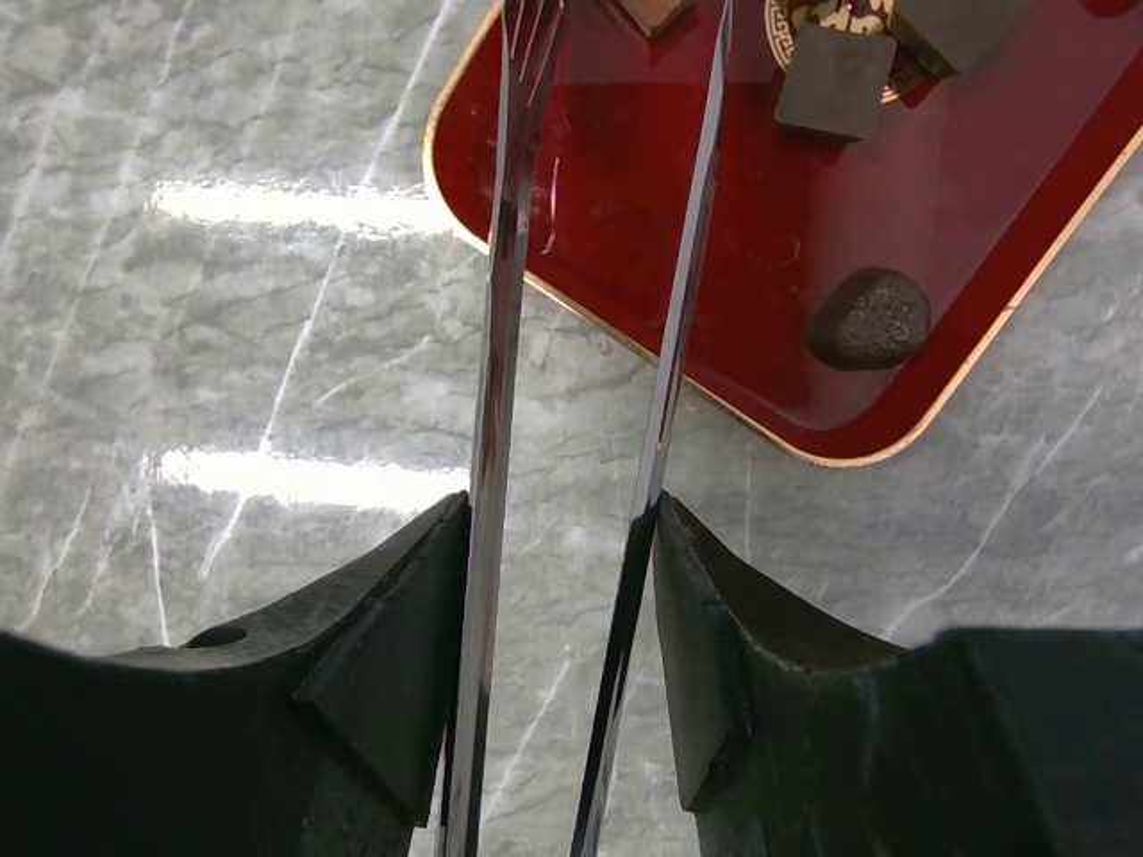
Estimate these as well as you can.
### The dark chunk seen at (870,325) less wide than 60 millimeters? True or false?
True.

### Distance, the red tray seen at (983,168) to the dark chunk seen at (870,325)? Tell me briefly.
~61 millimeters

